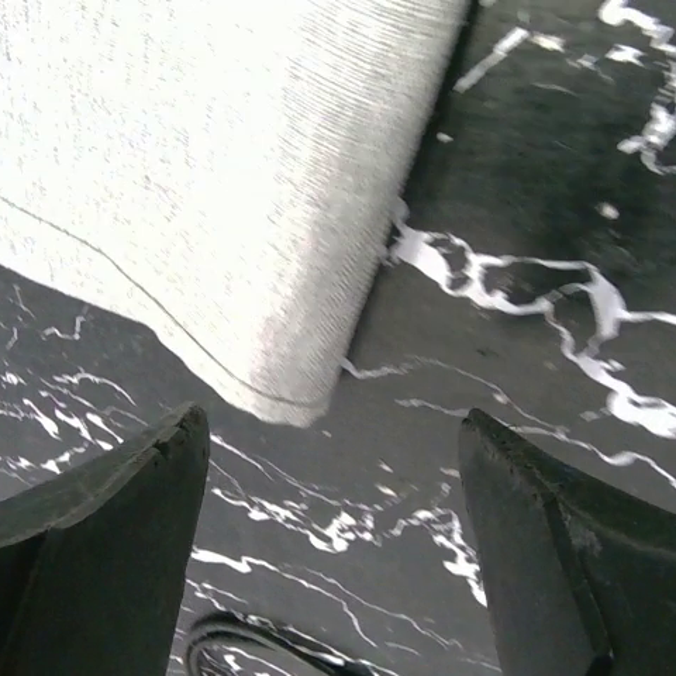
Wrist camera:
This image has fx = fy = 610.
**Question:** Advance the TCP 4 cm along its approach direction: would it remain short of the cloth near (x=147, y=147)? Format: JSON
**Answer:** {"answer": true}

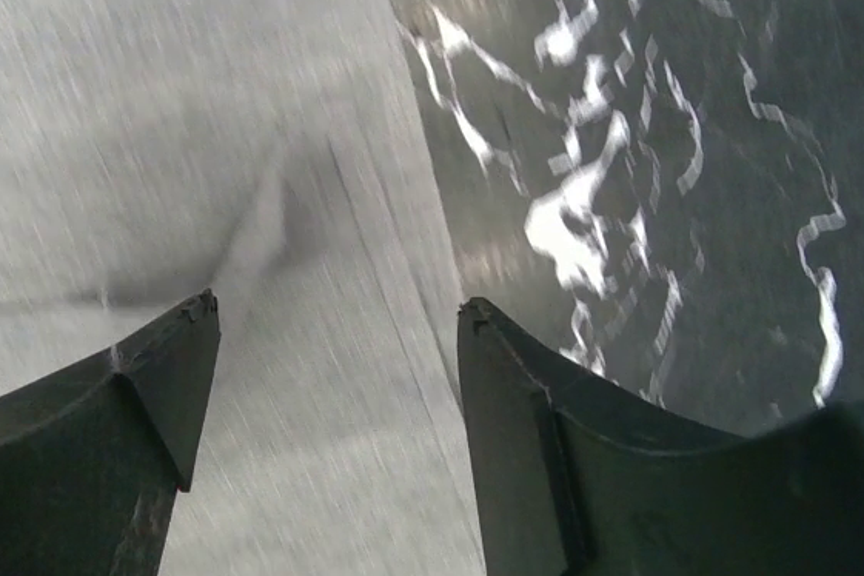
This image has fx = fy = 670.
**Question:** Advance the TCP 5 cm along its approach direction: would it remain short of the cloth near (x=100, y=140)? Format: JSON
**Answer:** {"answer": true}

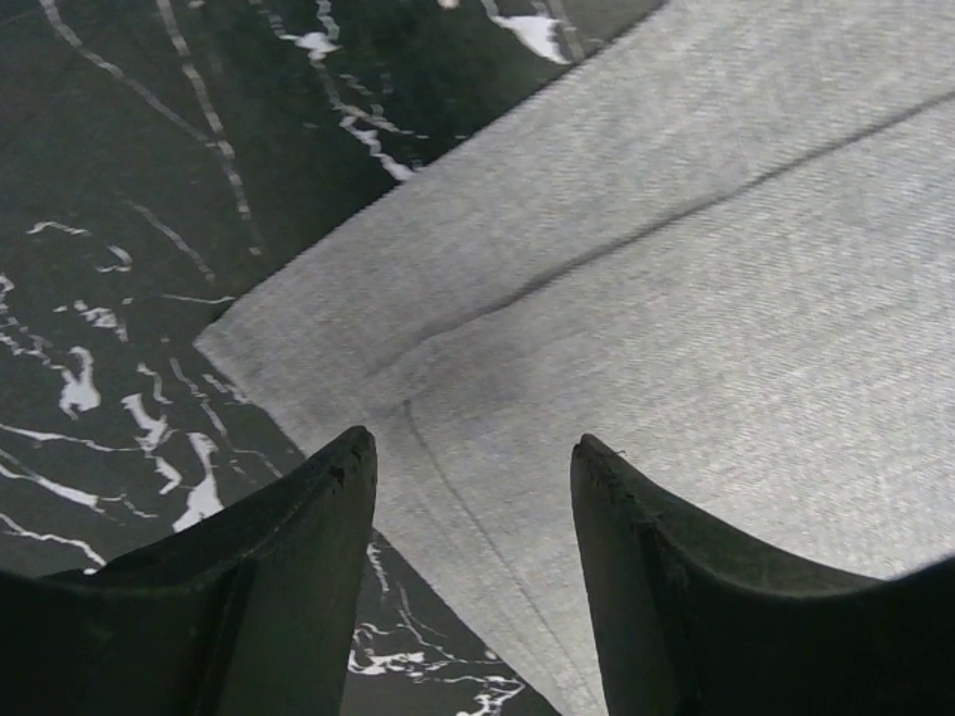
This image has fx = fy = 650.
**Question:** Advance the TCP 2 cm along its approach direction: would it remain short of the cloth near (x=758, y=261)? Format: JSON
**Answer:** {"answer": true}

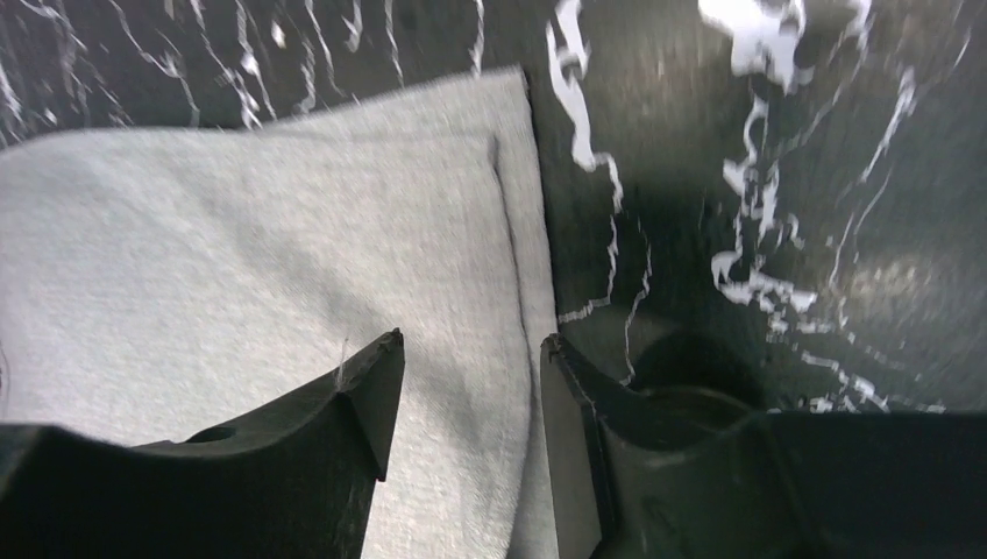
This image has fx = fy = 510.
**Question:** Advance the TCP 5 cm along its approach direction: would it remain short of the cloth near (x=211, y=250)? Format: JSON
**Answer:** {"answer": true}

